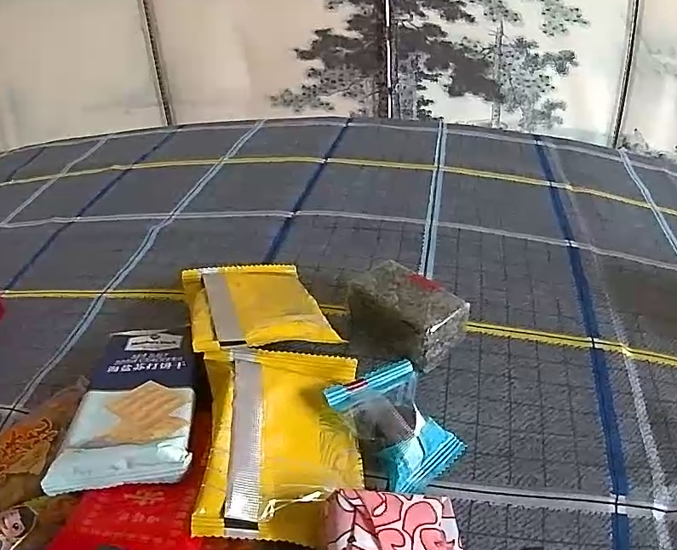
- Depth reading at the spot at pixel (143, 250)?
- About 14.7 inches.
- What is the depth separation between the spot at pixel (168, 512) and the spot at pixel (326, 69), the farther of the two?
- Looks like 32.6 inches.
- I'm checking: the spot at pixel (84, 488) further than 3 inches from the camera? (yes/no)
- Yes
- depth of the spot at pixel (123, 288)
- It's 13.2 inches away.
- Identify whichever of the spot at pixel (674, 148) and the spot at pixel (238, 209) lies farther from the camera.
- the spot at pixel (674, 148)
